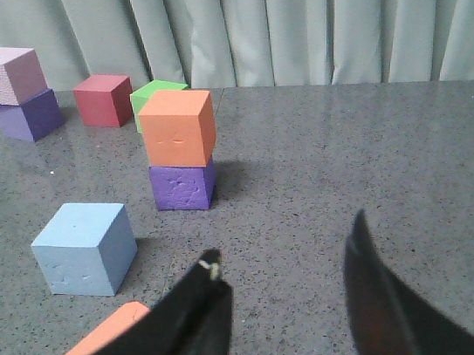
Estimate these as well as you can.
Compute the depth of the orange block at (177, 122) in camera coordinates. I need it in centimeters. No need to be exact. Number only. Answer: 43
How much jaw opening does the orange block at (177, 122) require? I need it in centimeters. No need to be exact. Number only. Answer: 8
